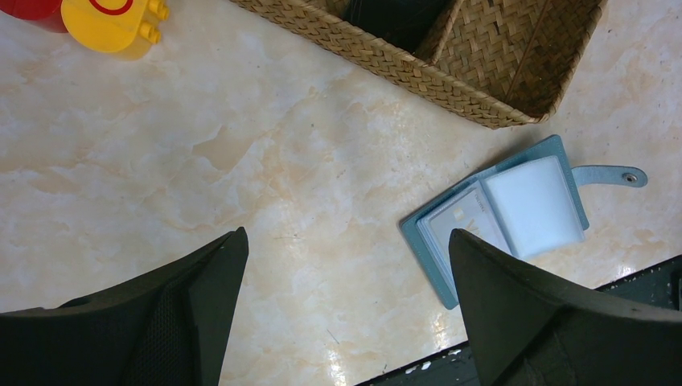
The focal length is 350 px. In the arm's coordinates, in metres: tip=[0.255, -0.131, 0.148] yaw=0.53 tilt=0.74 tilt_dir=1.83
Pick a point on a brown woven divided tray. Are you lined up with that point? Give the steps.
Brown woven divided tray: at (493, 62)
Where the gripper would land if lowered vertically: (306, 191)
Offset right in the image ≈ 0.159 m
Offset up in the image ≈ 0.106 m
Image right, in the arm's axes = (cos(yaw), sin(yaw)) = (cos(0.53), sin(0.53)) = (0.863, 0.506)
Image up, in the arm's axes = (-sin(yaw), cos(yaw)) = (-0.506, 0.863)
Move = offset right × image right + offset up × image up = 0.159 × (0.863, 0.506) + 0.106 × (-0.506, 0.863) = (0.084, 0.172) m
New position = tip + move = (0.255, -0.131) + (0.084, 0.172) = (0.339, 0.041) m
Distance to move = √(0.084² + 0.172²) = 0.191 m
Lined up (within 0.02 m)? 0.191 ≥ 0.02, so no
